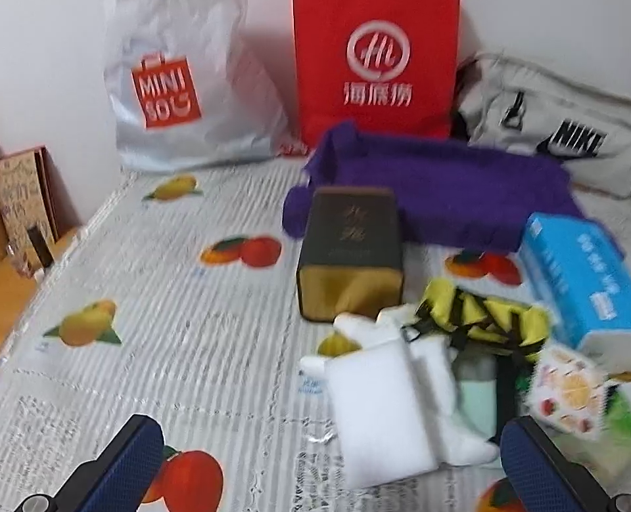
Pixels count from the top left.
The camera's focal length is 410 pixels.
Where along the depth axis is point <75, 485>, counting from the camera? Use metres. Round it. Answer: 0.07 metres from the camera.
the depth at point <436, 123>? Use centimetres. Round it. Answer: Roughly 57 centimetres from the viewpoint.
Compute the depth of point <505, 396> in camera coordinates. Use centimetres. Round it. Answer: The camera is 24 centimetres from point <505, 396>.
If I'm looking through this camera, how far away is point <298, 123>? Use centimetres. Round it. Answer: 62 centimetres from the camera.
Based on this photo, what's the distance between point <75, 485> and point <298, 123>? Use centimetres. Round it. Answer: 61 centimetres
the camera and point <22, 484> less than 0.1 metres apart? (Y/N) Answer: N.
